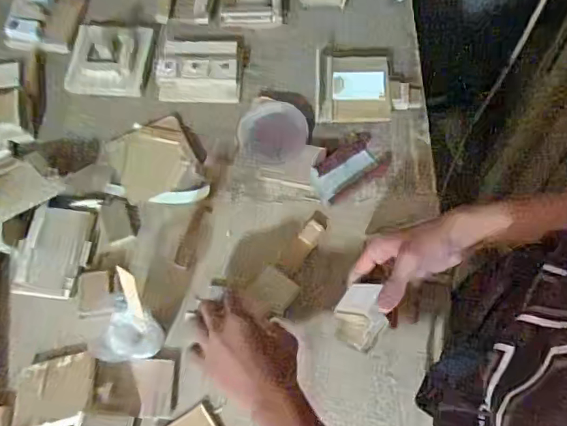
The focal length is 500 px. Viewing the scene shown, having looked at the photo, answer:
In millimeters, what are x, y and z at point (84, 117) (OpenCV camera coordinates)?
(-301, -144, 759)

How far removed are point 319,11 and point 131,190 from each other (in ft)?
1.613

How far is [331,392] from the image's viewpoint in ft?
1.973

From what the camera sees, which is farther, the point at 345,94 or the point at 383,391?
the point at 345,94

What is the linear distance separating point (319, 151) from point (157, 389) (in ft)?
1.228

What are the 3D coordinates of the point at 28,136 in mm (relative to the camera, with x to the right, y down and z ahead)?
(-373, -111, 734)

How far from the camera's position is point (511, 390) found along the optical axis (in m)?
0.282

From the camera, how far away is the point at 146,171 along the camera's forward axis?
996 mm

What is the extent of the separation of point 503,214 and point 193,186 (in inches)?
15.89

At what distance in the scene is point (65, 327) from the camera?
624 millimetres

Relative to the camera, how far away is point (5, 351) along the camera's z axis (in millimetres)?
621

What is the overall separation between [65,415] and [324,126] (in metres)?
0.490

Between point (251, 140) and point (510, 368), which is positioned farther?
point (251, 140)

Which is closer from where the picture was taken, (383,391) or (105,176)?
(383,391)

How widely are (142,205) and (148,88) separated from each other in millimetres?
189

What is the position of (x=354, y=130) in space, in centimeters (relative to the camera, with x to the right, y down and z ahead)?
(10.2, -11.8, 71.9)

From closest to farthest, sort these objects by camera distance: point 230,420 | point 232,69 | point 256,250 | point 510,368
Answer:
point 510,368, point 230,420, point 256,250, point 232,69

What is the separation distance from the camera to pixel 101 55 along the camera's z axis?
0.750m

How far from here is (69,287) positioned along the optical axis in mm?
639

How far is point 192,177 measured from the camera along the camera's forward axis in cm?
70.7

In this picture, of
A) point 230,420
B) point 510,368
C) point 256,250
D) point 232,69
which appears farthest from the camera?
point 232,69

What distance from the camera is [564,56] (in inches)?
45.58

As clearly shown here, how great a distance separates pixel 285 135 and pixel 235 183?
100mm
